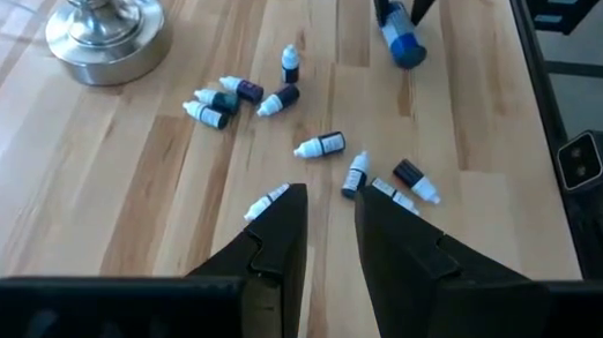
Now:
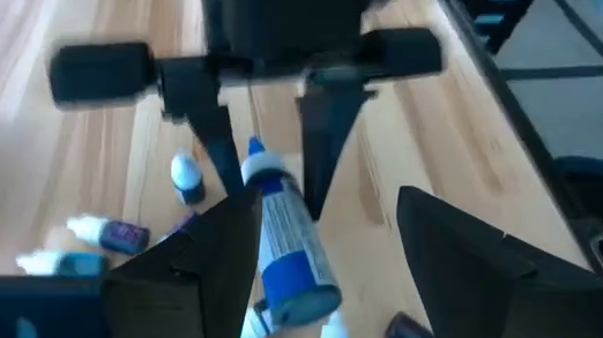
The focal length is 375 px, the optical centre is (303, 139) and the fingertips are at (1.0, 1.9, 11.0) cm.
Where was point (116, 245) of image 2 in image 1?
[245, 93]
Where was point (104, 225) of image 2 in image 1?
[239, 82]
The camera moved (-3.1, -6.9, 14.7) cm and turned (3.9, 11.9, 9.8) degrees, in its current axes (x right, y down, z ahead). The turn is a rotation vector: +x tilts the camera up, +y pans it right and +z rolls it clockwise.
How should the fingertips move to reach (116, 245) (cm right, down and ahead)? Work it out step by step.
In image 1: (245, 93)
Lens distortion: small
With the camera's turn undone = (245, 93) rotated by (-3.9, -11.9, -9.8) degrees = (157, 135)
Shift in y = 135 - 245 = -110 px
Pixels from centre = 135 - 139 = -4 px
Depth = (focal length * move down - pixels from centre * move ahead) / shift = (375 * (-6.9) - (-4) * 14.7) / (-110) = (-2587.5 - (-58.8)) / (-110) = -2528.7 / (-110) = 23.0 cm
Right of the camera = (x - centre x) * depth / focal length = (116 - 303) * 23.0 / 375 = -11.5 cm
Down from the camera = (y - centre y) * depth / focal length = (245 - 139) * 23.0 / 375 = 6.5 cm
Offset = (right, down, depth) - fingertips = (-11.5, 6.5, 23.0) - (1.0, 1.9, 11.0) = (-12.5, 4.6, 12.0) cm
Would closing now pinch that exact spot? no
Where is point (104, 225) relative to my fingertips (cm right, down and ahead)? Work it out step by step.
In image 1: (239, 82)
Lens distortion: small
With the camera's turn undone = (239, 82) rotated by (-3.9, -11.9, -9.8) degrees = (148, 124)
Shift in y = 124 - 225 = -101 px
Pixels from centre = 124 - 139 = -15 px
Depth = (focal length * move down - pixels from centre * move ahead) / shift = (375 * (-6.9) - (-15) * 14.7) / (-101) = (-2587.5 - (-220.5)) / (-101) = -2367 / (-101) = 23.4 cm
Right of the camera = (x - centre x) * depth / focal length = (104 - 303) * 23.4 / 375 = -12.4 cm
Down from the camera = (y - centre y) * depth / focal length = (225 - 139) * 23.4 / 375 = 5.4 cm
Offset = (right, down, depth) - fingertips = (-12.4, 5.4, 23.4) - (1.0, 1.9, 11.0) = (-13.4, 3.5, 12.4) cm
Would closing now pinch that exact spot? no
